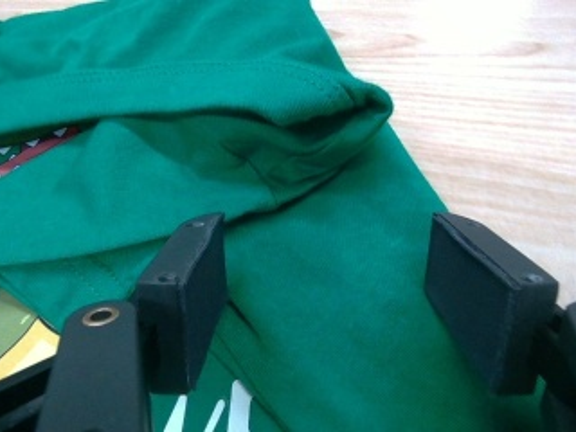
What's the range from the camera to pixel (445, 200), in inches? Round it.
Around 5 inches.
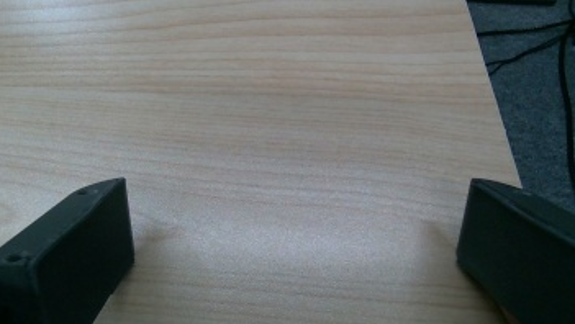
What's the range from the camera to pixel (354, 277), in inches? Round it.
Around 4 inches.
